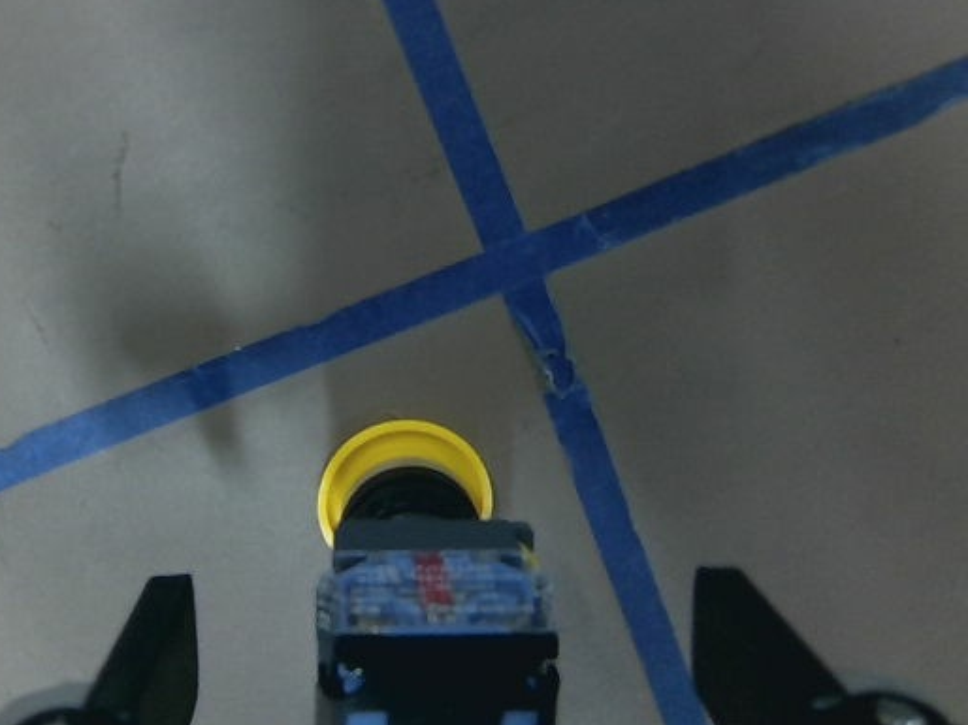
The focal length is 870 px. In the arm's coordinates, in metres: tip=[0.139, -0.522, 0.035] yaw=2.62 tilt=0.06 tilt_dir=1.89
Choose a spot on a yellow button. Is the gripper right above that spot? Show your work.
Yellow button: pixel (407, 443)
Spot straight below the gripper: (438, 595)
Gap right in the image ≈ -0.002 m
Gap up in the image ≈ 0.016 m
Image right, in the arm's axes = (cos(yaw), sin(yaw)) = (cos(2.62), sin(2.62)) = (-0.867, 0.498)
Image up, in the arm's axes = (-sin(yaw), cos(yaw)) = (-0.498, -0.867)
Move = gap right × image right + gap up × image up = -0.002 × (-0.867, 0.498) + 0.016 × (-0.498, -0.867) = (-0.006, -0.015) m
Target = tip + move = (0.139, -0.522) + (-0.006, -0.015) = (0.133, -0.537) m
Length of the move = √((-0.006)² + (-0.015)²) = 0.016 m
Lined up (within 0.02 m)? 0.016 < 0.02, so yes
